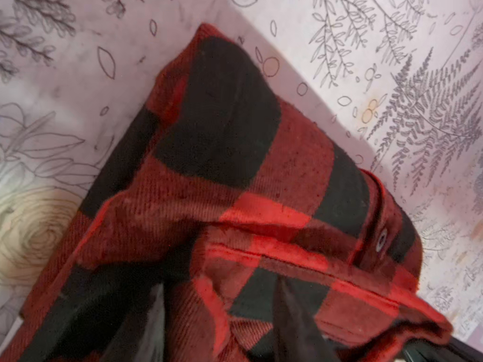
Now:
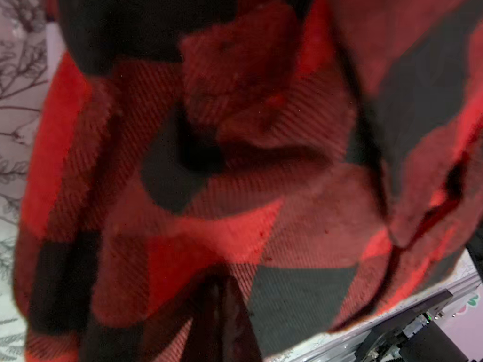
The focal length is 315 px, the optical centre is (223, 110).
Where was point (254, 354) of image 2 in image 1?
on the gripper
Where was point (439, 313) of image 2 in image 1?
out of view
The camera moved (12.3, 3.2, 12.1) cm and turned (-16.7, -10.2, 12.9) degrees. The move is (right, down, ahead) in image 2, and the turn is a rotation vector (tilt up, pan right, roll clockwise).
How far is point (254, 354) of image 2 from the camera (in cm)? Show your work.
In image 1: it moves with the camera, so can't triangulate
Depth ≈ 6.4 cm
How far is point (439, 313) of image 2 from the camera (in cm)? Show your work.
In image 1: out of view, so can't triangulate
Depth ≈ 43.3 cm
